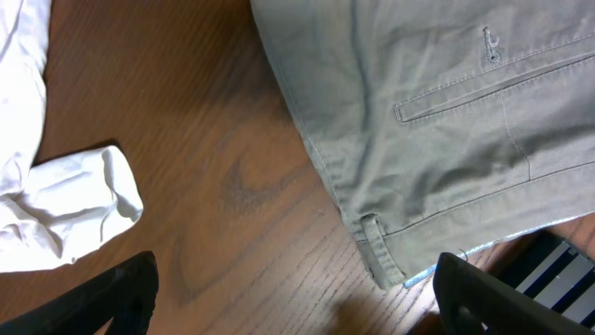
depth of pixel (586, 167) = 19.4 centimetres
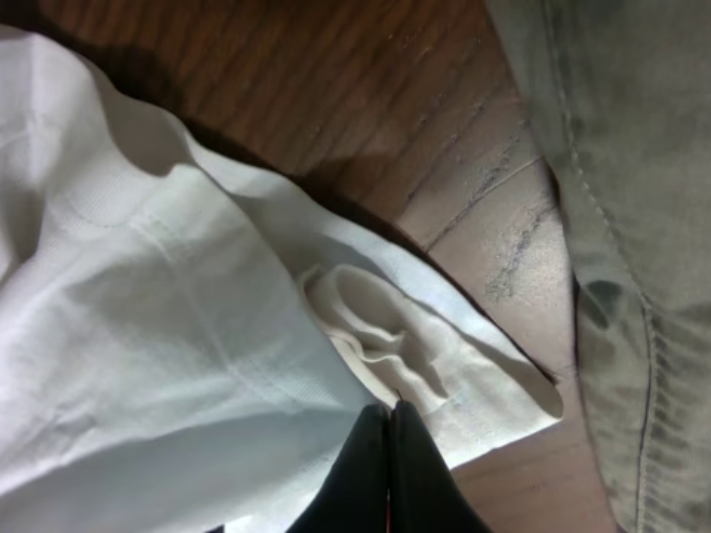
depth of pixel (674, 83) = 6.2 centimetres
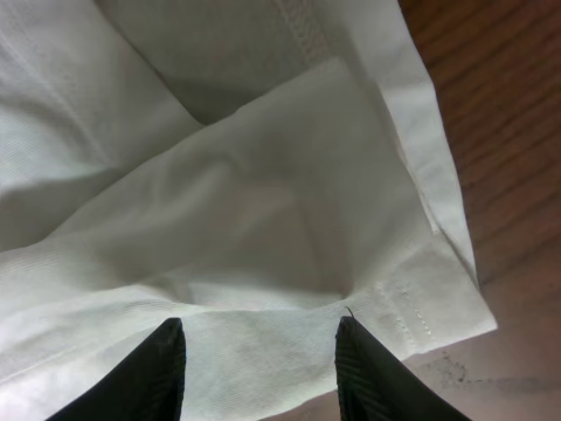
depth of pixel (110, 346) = 12.1 centimetres
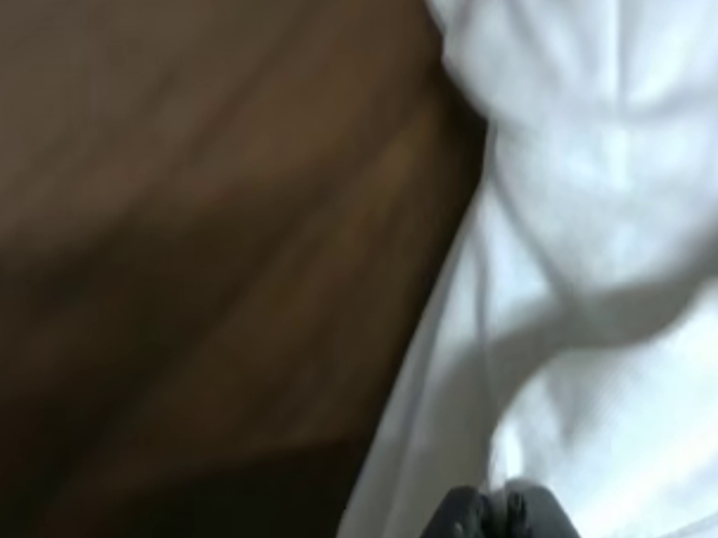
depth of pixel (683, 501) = 10.8 centimetres
